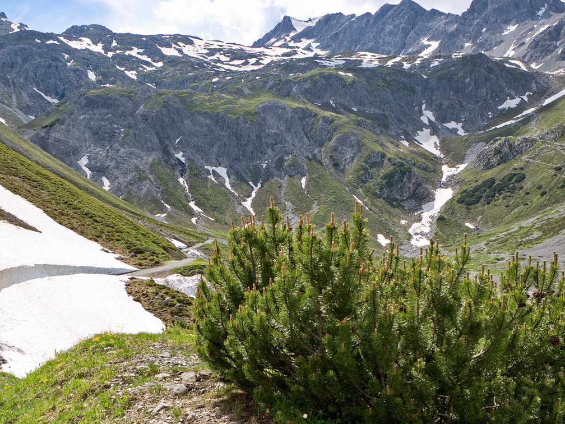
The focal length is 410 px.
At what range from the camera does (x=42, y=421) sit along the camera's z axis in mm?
8709

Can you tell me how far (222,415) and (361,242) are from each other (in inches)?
164

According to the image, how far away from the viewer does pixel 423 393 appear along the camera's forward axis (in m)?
6.36

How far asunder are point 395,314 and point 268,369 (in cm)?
270

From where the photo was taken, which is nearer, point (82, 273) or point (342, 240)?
point (342, 240)

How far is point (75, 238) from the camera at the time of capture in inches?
2193

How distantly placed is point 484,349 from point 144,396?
22.6 feet

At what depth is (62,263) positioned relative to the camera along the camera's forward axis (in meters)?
40.8

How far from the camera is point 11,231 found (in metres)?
45.3

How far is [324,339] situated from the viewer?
671 cm

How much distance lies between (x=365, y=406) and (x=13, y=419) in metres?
8.38

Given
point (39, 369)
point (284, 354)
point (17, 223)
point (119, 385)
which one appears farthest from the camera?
point (17, 223)

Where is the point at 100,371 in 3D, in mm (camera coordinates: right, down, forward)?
(-4838, 4243, 10549)

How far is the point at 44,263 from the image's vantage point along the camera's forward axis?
38.8m

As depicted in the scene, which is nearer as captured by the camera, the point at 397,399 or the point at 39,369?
the point at 397,399

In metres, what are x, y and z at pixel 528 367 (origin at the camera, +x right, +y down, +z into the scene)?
(4.34, 2.77, 7.35)

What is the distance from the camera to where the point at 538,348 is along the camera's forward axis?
7.19 m

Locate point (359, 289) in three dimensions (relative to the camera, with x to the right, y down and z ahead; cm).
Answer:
(133, 139, 726)

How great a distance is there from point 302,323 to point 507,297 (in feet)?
12.1

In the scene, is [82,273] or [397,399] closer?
[397,399]

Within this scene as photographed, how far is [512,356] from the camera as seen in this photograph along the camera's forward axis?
680cm

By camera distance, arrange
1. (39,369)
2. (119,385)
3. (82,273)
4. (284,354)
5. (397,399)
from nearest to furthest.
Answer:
(397,399), (284,354), (119,385), (39,369), (82,273)

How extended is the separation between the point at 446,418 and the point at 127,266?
167 feet
